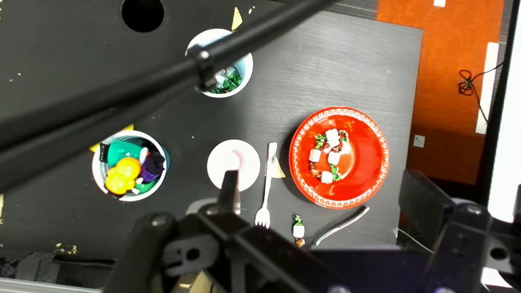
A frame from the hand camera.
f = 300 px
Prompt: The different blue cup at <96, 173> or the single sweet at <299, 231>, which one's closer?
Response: The different blue cup.

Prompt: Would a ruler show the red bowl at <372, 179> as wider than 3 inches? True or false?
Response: true

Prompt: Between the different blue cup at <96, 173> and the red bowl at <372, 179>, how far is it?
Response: Close to 17.3 inches.

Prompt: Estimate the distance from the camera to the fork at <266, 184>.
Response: Roughly 21.6 inches.

